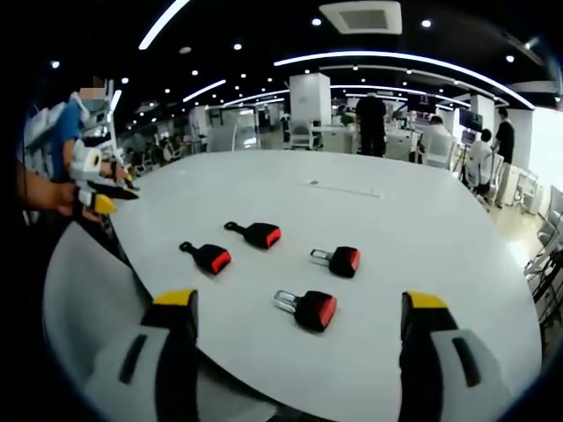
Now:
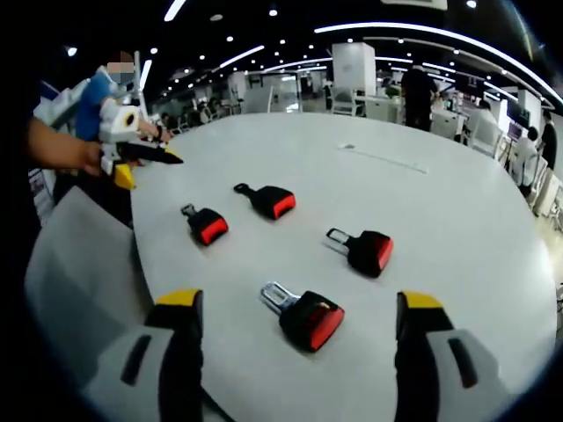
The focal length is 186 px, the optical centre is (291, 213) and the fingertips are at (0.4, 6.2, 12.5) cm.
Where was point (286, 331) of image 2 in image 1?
[299, 319]
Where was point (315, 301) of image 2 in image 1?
[315, 295]
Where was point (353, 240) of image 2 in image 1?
[330, 255]
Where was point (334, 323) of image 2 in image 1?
[332, 308]
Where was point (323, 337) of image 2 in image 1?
[327, 317]
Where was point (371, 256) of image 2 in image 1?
[346, 263]
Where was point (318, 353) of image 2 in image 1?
[325, 331]
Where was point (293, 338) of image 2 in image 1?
[305, 324]
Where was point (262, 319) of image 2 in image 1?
[277, 318]
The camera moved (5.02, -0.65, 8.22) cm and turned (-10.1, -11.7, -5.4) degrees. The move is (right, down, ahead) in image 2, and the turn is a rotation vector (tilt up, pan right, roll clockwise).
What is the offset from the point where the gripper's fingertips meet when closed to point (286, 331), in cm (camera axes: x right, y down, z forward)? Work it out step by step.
Same point in image 1: (299, 319)
Lens distortion: noticeable, but triangulation still works here
Without the rotation = (299, 319) rotated by (10.1, 11.7, 5.4) degrees = (328, 283)
Parallax in y = 283 - 331 = -48 px
Pixels from centre = 283 - 213 = 70 px
Depth = (focal length * move down - pixels from centre * move ahead) / parallax = (186 * (-0.65) - 70 * 8.22) / (-48) = (-120.9 - 575.4) / (-48) = -696.3 / (-48) = 14.5 cm
Right of the camera: about -0.4 cm
Down from the camera: about 10.6 cm
Offset = (right, down, depth) - fingertips = (-0.4, 10.6, 14.5) - (0.4, 6.2, 12.5) = (-0.8, 4.4, 2.0) cm
Is that point where the fingertips would close? no
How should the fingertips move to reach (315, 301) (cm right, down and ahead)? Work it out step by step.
Same point in image 1: (315, 295)
Lens distortion: small
Without the rotation = (315, 295) rotated by (10.1, 11.7, 5.4) degrees = (346, 264)
Parallax in y = 264 - 301 = -37 px
Pixels from centre = 264 - 213 = 51 px
Depth = (focal length * move down - pixels from centre * move ahead) / parallax = (186 * (-0.65) - 51 * 8.22) / (-37) = (-120.9 - 419.22) / (-37) = -540.12 / (-37) = 14.6 cm
Right of the camera: about 2.1 cm
Down from the camera: about 7.6 cm
Offset = (right, down, depth) - fingertips = (2.1, 7.6, 14.6) - (0.4, 6.2, 12.5) = (1.7, 1.4, 2.1) cm
Is that point where the fingertips would close? no
